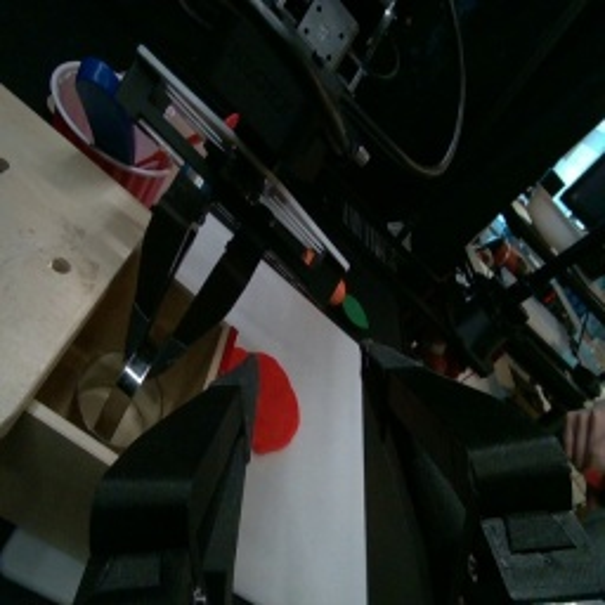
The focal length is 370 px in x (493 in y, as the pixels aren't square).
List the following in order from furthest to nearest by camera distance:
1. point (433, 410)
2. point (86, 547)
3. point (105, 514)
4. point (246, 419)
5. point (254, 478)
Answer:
point (254, 478)
point (86, 547)
point (246, 419)
point (433, 410)
point (105, 514)

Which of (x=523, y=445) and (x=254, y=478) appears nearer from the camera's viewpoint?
(x=523, y=445)

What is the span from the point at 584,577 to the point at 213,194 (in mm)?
192

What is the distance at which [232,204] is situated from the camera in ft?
0.693

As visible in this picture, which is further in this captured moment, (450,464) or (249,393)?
(249,393)

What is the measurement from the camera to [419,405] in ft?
0.308

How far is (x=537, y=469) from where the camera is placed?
0.236ft

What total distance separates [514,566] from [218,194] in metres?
0.184

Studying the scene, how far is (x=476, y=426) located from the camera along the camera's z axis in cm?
8.1

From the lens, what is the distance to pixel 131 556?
0.069m

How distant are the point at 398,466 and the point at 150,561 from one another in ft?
0.243

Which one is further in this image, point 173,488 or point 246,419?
point 246,419

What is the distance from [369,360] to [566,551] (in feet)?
0.239

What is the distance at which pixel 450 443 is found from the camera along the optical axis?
0.079 m

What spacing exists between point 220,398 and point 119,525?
0.130 ft

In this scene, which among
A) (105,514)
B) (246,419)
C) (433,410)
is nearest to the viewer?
(105,514)

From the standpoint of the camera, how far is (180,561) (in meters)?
0.068

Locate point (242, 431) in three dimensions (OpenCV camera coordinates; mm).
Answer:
(-19, 30, 117)

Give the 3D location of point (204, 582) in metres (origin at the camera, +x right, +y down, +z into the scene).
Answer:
(-0.021, 0.045, 0.079)

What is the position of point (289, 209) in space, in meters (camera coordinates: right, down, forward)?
(-0.008, -0.041, 0.214)

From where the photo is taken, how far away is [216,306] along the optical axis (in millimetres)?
234

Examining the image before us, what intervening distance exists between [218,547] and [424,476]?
62mm

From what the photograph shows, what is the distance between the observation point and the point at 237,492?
112mm
